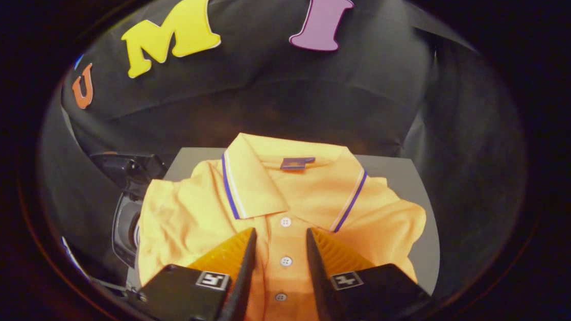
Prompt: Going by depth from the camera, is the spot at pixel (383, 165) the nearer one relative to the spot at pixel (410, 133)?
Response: Yes

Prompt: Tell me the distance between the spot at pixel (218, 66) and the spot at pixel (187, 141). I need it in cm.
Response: 39.3cm

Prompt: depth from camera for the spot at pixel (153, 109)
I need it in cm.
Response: 45.5cm

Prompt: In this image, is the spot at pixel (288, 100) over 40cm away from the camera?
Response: Yes

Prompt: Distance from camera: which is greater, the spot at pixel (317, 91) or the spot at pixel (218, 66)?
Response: The spot at pixel (317, 91)

